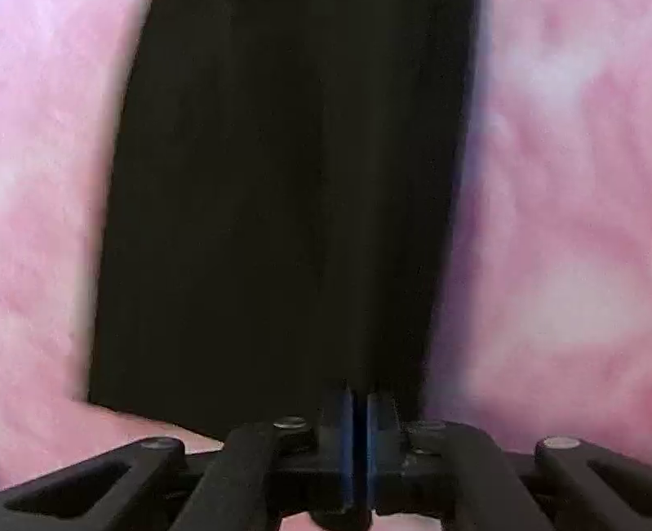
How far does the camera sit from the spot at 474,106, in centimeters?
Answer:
Around 18.1 centimeters.
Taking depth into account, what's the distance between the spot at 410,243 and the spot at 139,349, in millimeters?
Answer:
About 158 millimeters apart.
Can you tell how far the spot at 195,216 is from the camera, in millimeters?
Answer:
Around 258 millimeters.
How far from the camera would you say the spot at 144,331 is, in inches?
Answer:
10.9 inches or so.
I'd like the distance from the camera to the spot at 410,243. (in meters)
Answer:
0.181 meters or so.
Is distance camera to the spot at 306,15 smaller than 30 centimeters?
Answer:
yes
